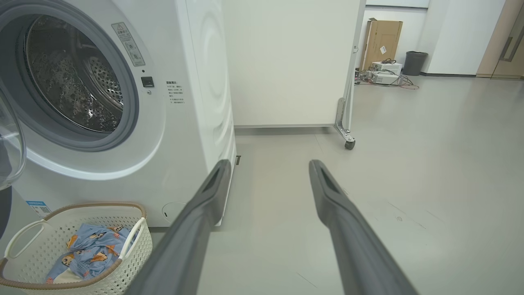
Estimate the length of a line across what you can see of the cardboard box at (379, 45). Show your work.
Physical span: about 43.7 cm
Edges: (365, 43), (397, 48)
Apparent span = sqrt((397 - 365)^2 + (48 - 43)^2) = 32 px
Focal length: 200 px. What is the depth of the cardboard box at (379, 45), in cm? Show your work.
Depth = focal length * physical span / apparent span = 200 * 43.7 / 32 = 273.1 cm
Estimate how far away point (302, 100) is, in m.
1.07
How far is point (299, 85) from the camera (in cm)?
102.9
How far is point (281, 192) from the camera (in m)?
0.79
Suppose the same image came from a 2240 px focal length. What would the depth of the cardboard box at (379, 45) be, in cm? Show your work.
Depth = focal length * physical span / apparent span = 2240 * 43.7 / 32 = 3059.0 cm
